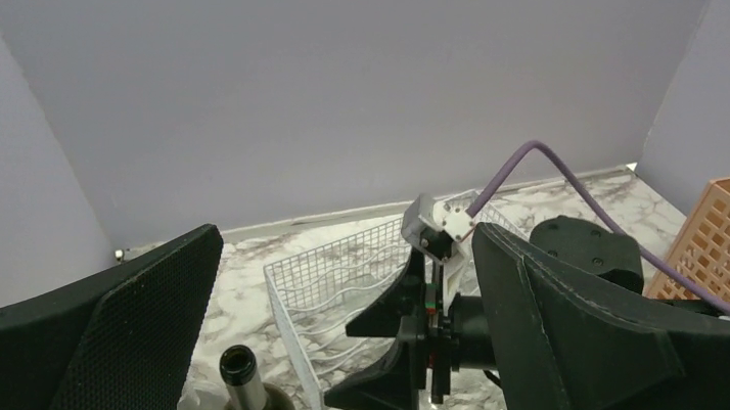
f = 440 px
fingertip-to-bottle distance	29.0 cm
